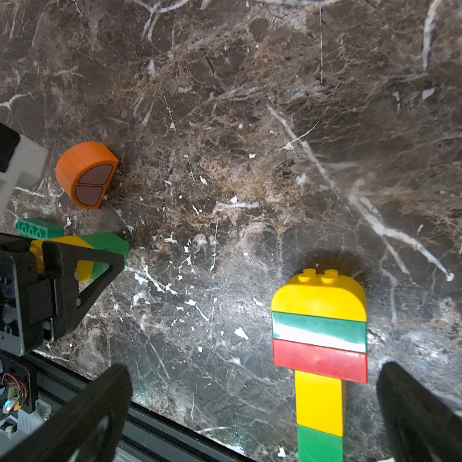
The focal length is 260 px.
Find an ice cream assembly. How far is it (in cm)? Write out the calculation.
Position in the image: (320, 340)
Edge pixels: (278, 366), (367, 364)
Size in the image = √((367 − 278)² + (366 − 364)²) = 89 px
True size ≈ 6.1 cm
Depth = focal length × true size ÷ size in the image = 260 × 6.1 ÷ 89 = 17.8 cm
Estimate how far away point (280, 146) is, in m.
0.206
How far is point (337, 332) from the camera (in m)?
0.169
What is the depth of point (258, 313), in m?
0.227
